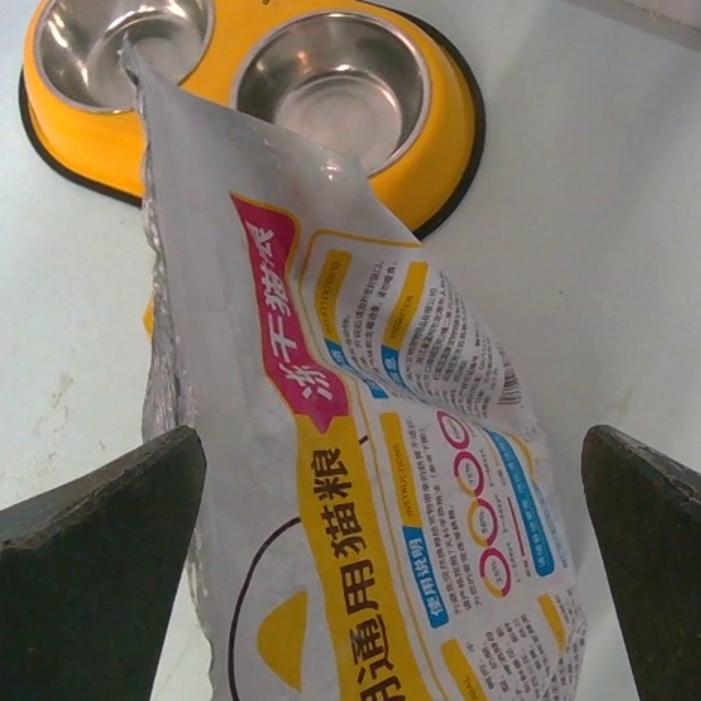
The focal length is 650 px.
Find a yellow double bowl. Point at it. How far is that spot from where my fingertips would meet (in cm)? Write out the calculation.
Where the fingertips would meet: at (388, 439), depth ≈ 14.9 cm
Yellow double bowl: at (335, 68), depth ≈ 48.3 cm
Forward = object depth - fingertip depth = 48.3 - 14.9 = 33.4 cm
Right of the fingertips ≈ -4.1 cm
Down from the fingertips ≈ -23.8 cm
Distance = sqrt(forward^2 + right^2 + down^2) = sqrt(33.4^2 + (-4.1)^2 + (-23.8)^2) = 41.2 cm
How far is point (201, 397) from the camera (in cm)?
16.7
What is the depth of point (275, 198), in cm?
22.5
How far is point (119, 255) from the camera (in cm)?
48.0
